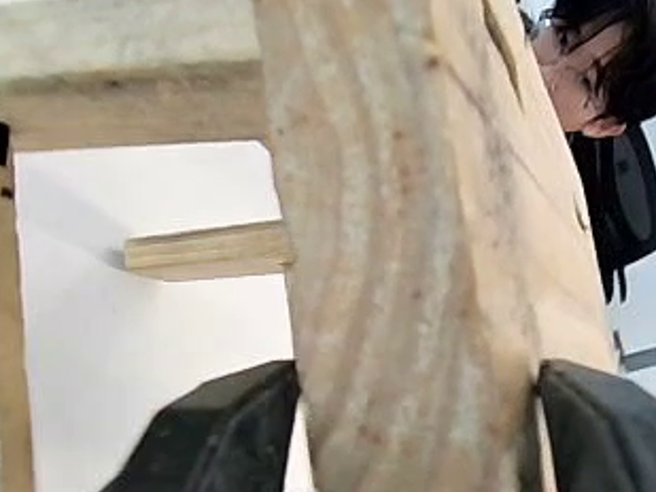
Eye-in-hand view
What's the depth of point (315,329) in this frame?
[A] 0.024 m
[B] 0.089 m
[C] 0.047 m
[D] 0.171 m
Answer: [B] 0.089 m
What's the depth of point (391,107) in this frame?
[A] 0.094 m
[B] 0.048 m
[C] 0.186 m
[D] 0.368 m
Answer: [A] 0.094 m
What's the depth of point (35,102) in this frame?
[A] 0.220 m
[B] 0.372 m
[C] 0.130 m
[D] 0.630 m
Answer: [C] 0.130 m
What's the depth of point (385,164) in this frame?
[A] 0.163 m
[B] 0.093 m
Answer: [B] 0.093 m
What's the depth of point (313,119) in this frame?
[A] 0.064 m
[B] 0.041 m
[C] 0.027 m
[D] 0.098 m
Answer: [D] 0.098 m
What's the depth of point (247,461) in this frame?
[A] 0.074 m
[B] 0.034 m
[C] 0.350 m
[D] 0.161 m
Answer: [A] 0.074 m
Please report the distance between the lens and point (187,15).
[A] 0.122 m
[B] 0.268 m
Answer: [A] 0.122 m
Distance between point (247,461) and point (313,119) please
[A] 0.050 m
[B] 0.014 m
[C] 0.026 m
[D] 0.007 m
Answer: [A] 0.050 m
